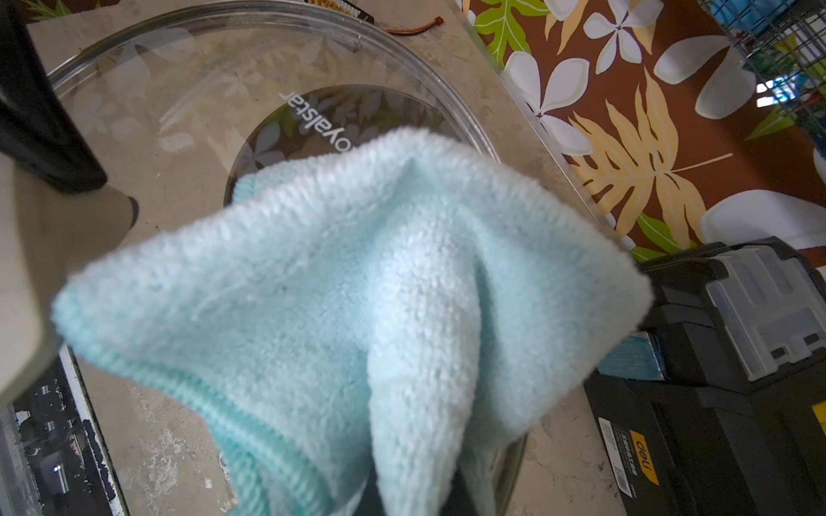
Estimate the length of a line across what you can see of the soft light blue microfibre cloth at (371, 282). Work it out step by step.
Actual size ≈ 8.4 cm
Edge pixels: (227, 462), (476, 152)
Size in pixels = √((476 - 227)² + (462 - 152)²) = 398 px
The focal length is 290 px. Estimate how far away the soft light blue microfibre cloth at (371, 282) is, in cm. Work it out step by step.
Distance from the camera = focal length · actual size / size in pixels = 290 · 8.4 / 398 = 6.1 cm
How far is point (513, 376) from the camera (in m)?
0.07
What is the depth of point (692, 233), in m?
0.42
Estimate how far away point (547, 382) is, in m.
0.07
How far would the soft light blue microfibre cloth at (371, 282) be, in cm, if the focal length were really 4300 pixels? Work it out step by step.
Distance from the camera = focal length · actual size / size in pixels = 4300 · 8.4 / 398 = 90.8 cm
